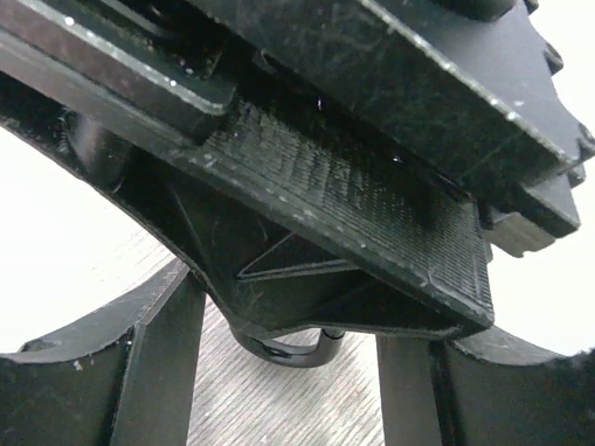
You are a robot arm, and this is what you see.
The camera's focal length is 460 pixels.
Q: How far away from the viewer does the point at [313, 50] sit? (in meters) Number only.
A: 0.044
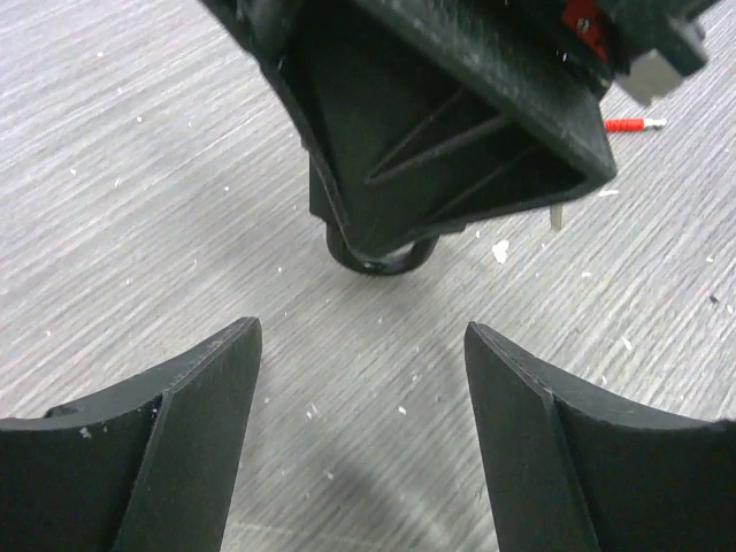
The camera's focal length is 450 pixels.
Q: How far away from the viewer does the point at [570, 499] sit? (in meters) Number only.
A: 0.073
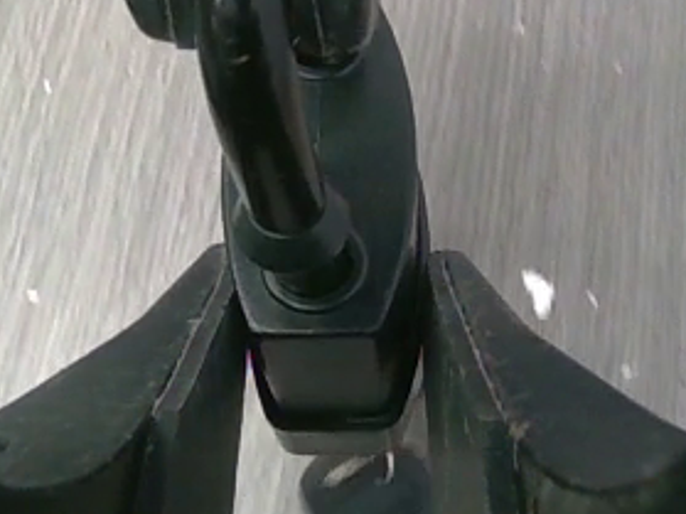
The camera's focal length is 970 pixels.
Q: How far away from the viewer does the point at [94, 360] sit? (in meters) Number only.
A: 0.100
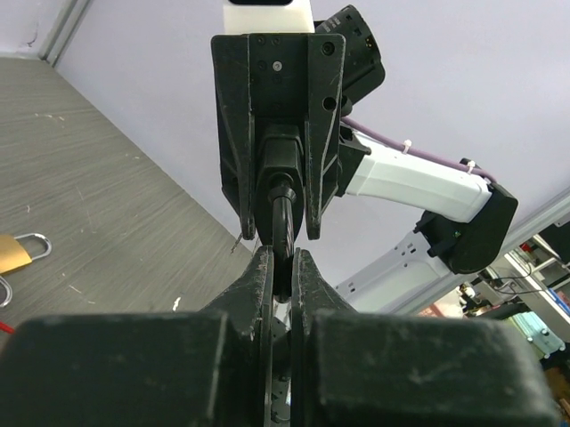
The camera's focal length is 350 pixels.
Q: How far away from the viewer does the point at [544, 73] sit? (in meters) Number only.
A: 0.648
